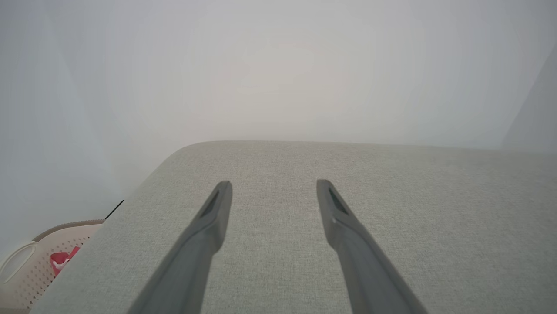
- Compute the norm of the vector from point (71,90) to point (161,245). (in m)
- 0.655 m
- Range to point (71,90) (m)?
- 0.611 m
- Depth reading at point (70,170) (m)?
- 0.638 m
